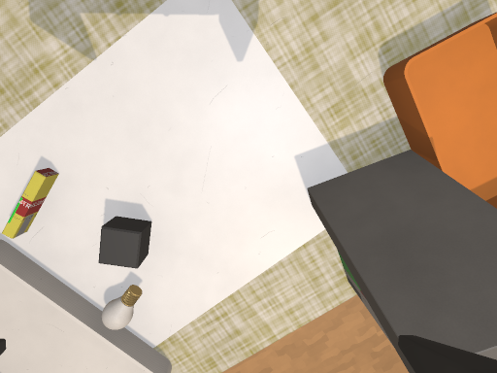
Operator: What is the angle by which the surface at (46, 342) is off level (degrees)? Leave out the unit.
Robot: 0
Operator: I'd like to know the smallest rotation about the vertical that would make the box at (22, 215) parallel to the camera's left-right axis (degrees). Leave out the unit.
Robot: 57
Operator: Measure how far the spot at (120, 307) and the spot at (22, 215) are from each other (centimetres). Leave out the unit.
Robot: 12
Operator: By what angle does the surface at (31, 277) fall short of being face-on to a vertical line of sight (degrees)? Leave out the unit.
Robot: 90
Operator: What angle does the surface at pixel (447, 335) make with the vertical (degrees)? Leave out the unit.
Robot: 22
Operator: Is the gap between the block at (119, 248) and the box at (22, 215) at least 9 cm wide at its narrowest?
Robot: No.
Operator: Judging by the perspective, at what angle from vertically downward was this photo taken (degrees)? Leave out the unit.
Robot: 11
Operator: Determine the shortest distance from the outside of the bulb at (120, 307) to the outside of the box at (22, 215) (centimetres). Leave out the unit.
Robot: 10
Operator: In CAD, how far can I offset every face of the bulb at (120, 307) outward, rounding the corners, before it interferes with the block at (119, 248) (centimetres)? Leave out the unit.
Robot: 3
